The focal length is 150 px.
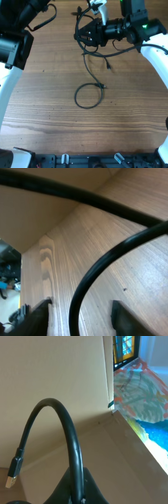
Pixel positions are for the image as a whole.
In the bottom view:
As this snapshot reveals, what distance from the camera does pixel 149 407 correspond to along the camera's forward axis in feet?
8.751

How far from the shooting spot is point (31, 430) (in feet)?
2.279

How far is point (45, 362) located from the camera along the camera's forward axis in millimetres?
444

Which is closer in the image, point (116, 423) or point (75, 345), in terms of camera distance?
point (75, 345)

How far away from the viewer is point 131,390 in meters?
2.909

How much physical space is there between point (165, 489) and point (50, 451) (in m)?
0.690

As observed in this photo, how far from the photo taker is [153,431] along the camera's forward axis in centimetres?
249.4

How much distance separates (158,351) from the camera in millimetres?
2772

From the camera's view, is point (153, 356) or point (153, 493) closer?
point (153, 493)

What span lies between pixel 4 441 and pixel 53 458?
1.254 ft

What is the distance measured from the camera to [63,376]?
0.527 meters

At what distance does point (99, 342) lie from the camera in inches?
19.17

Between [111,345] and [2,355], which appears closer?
[2,355]

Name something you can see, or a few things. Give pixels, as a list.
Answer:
- arching cord (69,433)

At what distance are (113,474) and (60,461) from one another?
0.337 metres

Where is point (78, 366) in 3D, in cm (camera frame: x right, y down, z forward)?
(-1.9, -18.7, 52.4)

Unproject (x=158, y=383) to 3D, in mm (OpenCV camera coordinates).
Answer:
(1363, -660, 2789)

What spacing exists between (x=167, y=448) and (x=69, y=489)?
2.644 m
